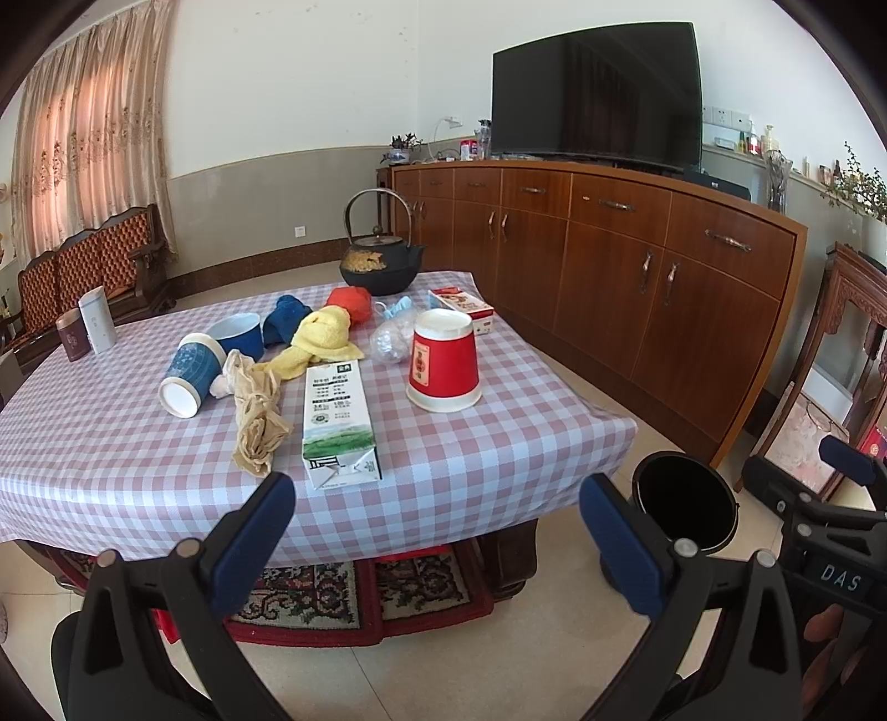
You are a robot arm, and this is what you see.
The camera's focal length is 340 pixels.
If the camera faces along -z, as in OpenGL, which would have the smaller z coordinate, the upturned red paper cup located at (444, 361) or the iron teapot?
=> The iron teapot
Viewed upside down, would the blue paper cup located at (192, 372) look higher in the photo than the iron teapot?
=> Yes
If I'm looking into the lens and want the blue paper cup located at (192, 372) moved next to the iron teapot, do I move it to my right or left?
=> Left
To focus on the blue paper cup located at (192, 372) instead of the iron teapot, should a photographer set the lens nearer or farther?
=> Nearer
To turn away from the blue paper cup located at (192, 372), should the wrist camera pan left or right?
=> Right
